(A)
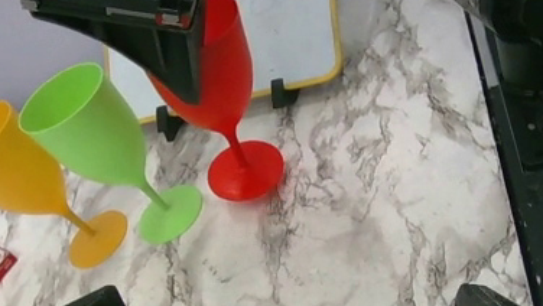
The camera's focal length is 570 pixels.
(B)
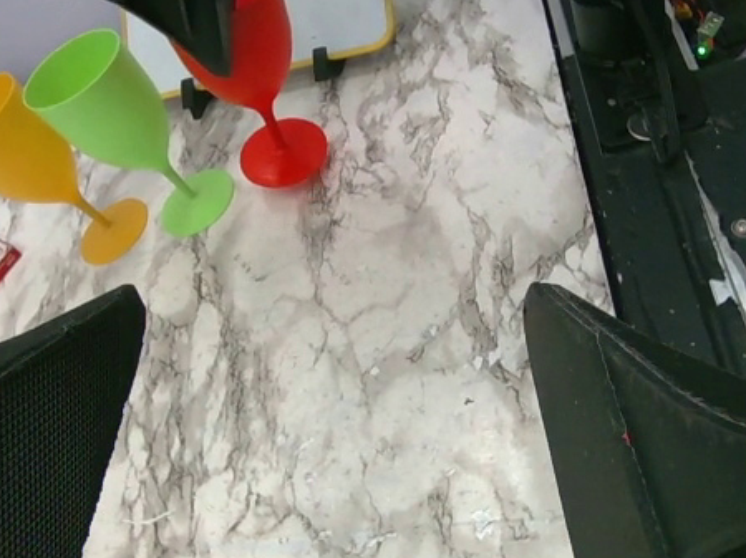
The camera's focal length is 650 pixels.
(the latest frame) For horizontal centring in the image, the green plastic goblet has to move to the right.
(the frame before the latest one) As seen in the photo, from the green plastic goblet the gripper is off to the right.
